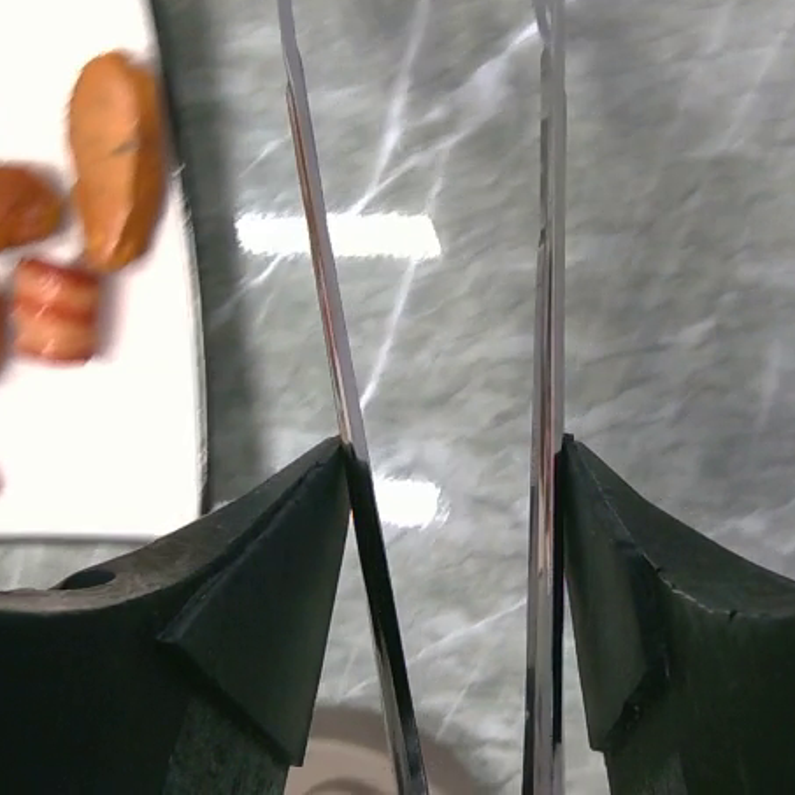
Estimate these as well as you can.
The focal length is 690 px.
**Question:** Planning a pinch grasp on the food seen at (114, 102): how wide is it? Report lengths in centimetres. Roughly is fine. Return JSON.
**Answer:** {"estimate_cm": 3}

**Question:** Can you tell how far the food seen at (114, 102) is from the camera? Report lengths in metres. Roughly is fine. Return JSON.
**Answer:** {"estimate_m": 0.21}

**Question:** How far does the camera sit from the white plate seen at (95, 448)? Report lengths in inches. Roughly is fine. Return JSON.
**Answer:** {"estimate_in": 10}

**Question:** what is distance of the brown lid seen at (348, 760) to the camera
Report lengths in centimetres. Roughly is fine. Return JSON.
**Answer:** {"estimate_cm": 24}

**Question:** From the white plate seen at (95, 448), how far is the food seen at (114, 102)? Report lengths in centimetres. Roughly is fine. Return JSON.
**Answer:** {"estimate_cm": 12}

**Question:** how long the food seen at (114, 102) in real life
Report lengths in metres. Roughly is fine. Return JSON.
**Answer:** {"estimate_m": 0.06}

